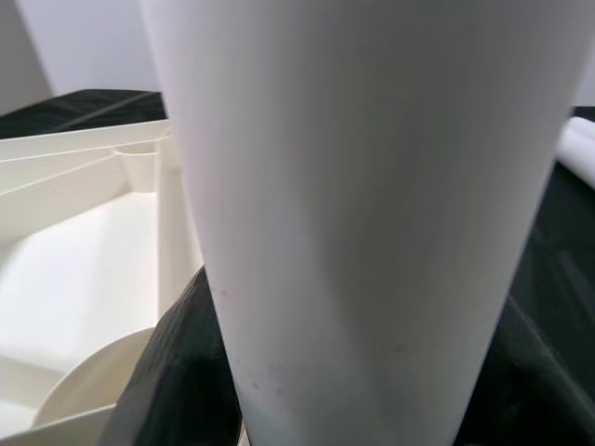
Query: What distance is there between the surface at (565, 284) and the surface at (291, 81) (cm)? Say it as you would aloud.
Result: Twenty-eight centimetres
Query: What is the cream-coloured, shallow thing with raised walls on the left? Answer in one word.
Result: Tray
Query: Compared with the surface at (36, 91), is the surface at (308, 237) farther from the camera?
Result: Nope
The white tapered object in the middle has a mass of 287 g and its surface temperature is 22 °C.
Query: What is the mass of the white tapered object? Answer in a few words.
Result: 287 g
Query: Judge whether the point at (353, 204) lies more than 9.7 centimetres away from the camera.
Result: Nope
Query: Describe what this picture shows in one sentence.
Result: A smooth white object that narrows toward the bottom fills the middle of the view between dark gripper parts, with a cream-coloured tray on the left and a black surface behind.
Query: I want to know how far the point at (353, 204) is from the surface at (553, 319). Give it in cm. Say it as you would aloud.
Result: Twenty-four centimetres
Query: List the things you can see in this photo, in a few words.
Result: White tapered object, cream tray, black gripper parts, dark surface
